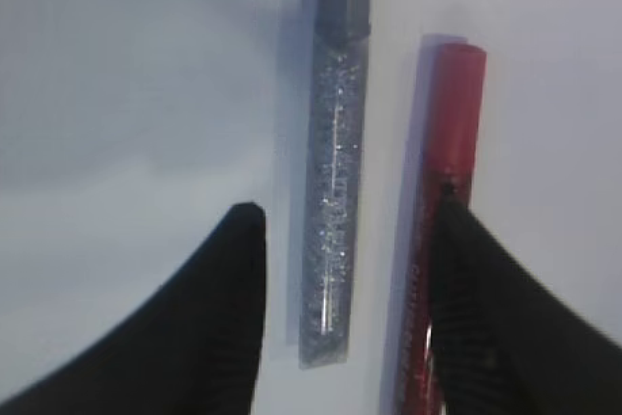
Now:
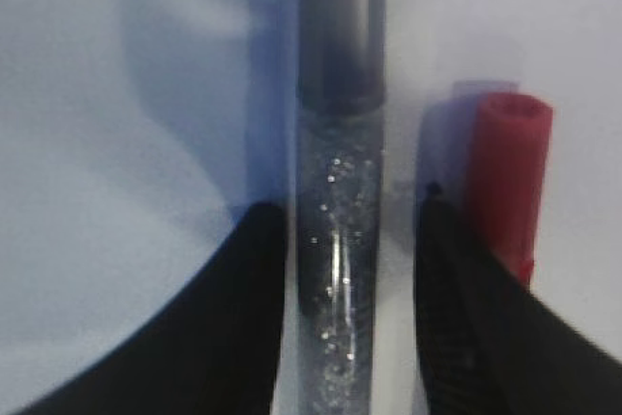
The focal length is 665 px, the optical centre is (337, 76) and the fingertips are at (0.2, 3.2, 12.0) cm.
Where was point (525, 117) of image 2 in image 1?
[469, 54]
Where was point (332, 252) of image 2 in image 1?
[329, 135]
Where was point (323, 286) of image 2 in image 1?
[323, 160]
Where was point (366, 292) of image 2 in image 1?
[352, 162]
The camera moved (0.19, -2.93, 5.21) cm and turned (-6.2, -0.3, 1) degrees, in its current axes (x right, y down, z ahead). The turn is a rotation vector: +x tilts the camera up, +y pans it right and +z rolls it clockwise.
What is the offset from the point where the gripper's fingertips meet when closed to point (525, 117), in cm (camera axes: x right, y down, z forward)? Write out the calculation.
Same point in image 1: (469, 54)
Lens distortion: small
Corrected for the turn = (469, 54) rotated by (6.2, 0.3, -1) degrees = (473, -21)
Disparity in y = -21 - 117 = -138 px
Pixels from centre = -21 - 76 = -97 px
Depth = (focal length * move down - pixels from centre * move ahead) / disparity = (665 * (-2.93) - (-97) * 5.21) / (-138) = (-1948.45 - (-505.37)) / (-138) = -1443.08 / (-138) = 10.5 cm
Right of the camera = (x - centre x) * depth / focal length = (525 - 337) * 10.5 / 665 = 3.0 cm
Down from the camera = (y - centre y) * depth / focal length = (117 - 76) * 10.5 / 665 = 0.6 cm
Offset = (right, down, depth) - fingertips = (3.0, 0.6, 10.5) - (0.2, 3.2, 12.0) = (2.8, -2.6, -1.5) cm
Between the fingers? no
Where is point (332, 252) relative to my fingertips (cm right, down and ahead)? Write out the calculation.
Same point in image 1: (329, 135)
Lens distortion: small
Corrected for the turn = (329, 135) rotated by (6.2, 0.3, -1) degrees = (333, 63)
Disparity in y = 63 - 252 = -189 px
Pixels from centre = 63 - 76 = -13 px
Depth = (focal length * move down - pixels from centre * move ahead) / disparity = (665 * (-2.93) - (-13) * 5.21) / (-189) = (-1948.45 - (-67.73)) / (-189) = -1880.72 / (-189) = 10.0 cm
Right of the camera = (x - centre x) * depth / focal length = (332 - 337) * 10.0 / 665 = -0.1 cm
Down from the camera = (y - centre y) * depth / focal length = (252 - 76) * 10.0 / 665 = 2.6 cm
Offset = (right, down, depth) - fingertips = (-0.1, 2.6, 10.0) - (0.2, 3.2, 12.0) = (-0.3, -0.6, -2.0) cm
Between the fingers? maybe
